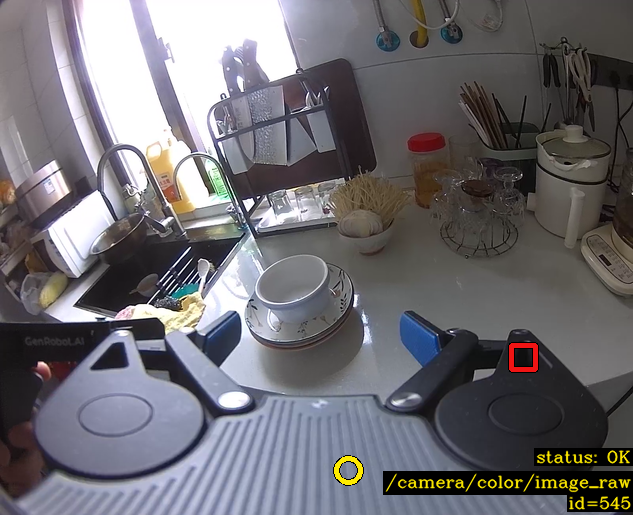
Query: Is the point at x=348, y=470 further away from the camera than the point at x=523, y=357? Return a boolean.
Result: False
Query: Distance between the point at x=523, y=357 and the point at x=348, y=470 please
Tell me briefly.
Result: roughly 7.1 cm
